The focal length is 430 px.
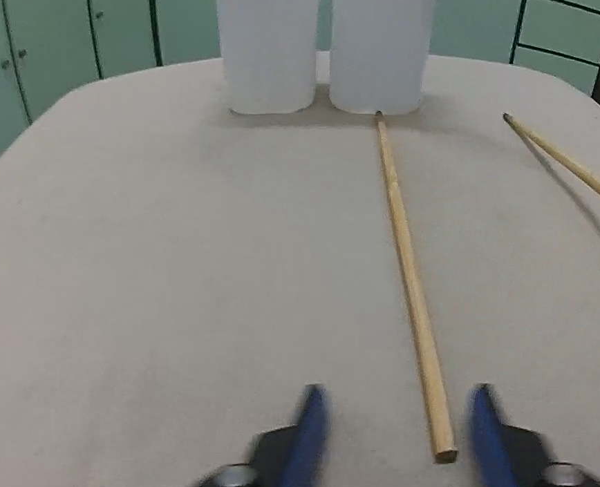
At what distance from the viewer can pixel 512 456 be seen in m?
0.076

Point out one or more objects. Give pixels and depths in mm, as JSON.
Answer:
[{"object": "beige table", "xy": [122, 266], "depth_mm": 186}, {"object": "white two-cup holder", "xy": [377, 32], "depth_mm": 251}]

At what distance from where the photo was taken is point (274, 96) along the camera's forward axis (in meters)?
0.290

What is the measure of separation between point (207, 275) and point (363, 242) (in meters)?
0.069

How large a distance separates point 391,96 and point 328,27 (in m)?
0.068

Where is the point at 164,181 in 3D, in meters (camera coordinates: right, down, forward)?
(-0.080, -0.037, 0.238)

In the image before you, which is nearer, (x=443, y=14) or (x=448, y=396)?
(x=448, y=396)

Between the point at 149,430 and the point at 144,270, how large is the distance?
0.078 meters

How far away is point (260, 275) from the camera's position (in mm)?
173

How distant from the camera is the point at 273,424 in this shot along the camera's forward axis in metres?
0.123

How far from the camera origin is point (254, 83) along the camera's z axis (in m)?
0.285

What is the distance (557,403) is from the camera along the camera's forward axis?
115 mm

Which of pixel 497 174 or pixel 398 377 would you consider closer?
pixel 398 377

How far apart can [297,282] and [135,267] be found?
7.7 centimetres

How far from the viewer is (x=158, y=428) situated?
12.4cm

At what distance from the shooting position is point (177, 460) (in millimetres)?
115

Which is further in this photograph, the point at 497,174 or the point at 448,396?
the point at 497,174

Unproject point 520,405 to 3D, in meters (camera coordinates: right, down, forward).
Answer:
(0.070, 0.053, 0.117)
